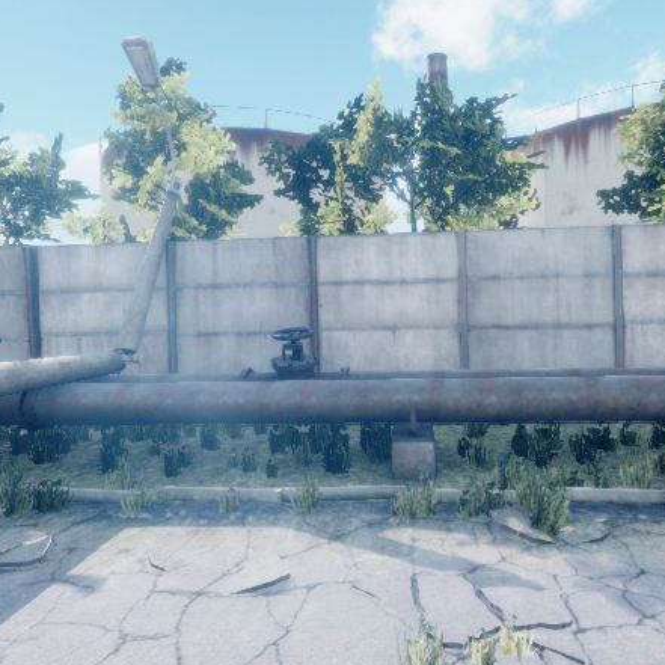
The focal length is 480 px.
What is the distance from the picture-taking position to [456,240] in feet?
29.7

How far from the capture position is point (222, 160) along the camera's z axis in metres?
16.4

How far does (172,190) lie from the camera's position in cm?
1027

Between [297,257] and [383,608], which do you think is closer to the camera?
[383,608]

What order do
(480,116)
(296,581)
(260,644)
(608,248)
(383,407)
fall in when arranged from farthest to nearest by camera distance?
1. (480,116)
2. (608,248)
3. (383,407)
4. (296,581)
5. (260,644)

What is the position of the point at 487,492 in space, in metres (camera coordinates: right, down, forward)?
(1.73, 1.75, 5.29)

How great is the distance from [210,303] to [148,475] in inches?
149

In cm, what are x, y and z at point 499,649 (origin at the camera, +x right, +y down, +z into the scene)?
(110, 204, 315)

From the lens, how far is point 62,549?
509 centimetres

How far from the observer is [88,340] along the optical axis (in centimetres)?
1038

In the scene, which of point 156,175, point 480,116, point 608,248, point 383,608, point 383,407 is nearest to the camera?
point 383,608

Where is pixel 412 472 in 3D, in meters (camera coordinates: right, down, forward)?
(1.08, 1.83, 6.41)

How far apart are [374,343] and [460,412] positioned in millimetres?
3358

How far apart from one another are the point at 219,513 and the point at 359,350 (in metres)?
4.50

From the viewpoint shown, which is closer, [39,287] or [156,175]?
[39,287]

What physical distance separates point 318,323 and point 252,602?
239 inches

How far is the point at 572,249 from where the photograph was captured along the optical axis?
28.7 feet

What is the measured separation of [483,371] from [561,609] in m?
4.10

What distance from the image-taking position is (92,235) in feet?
50.8

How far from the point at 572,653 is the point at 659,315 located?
755 cm

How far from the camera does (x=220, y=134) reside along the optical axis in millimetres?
16447

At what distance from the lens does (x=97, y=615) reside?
3.95m
